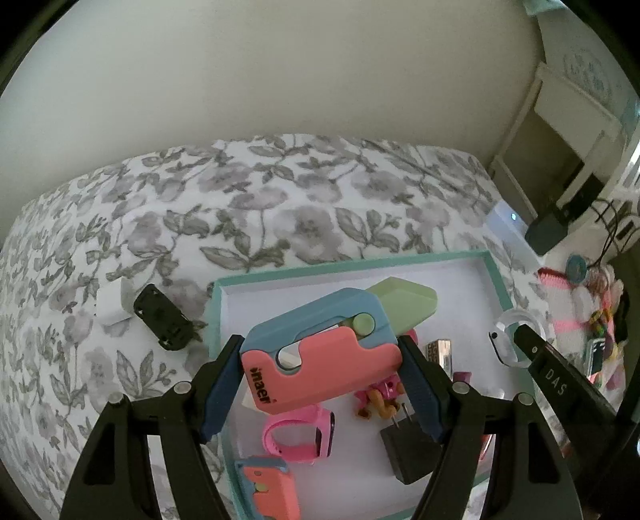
pixel of the black plug adapter: <408, 451>
depth reading for the teal-rimmed white tray at <353, 265>: 223 millimeters.
pink watch visible: Yes.
